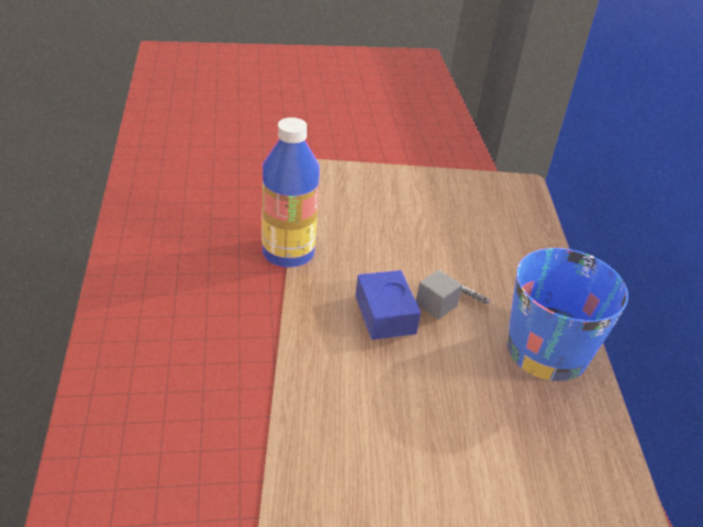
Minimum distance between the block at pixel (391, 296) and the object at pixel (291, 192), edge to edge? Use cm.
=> 8 cm.
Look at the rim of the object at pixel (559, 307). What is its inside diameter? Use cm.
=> 11 cm.
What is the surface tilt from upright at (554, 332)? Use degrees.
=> 6°.
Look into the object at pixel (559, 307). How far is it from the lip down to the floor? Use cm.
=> 9 cm.
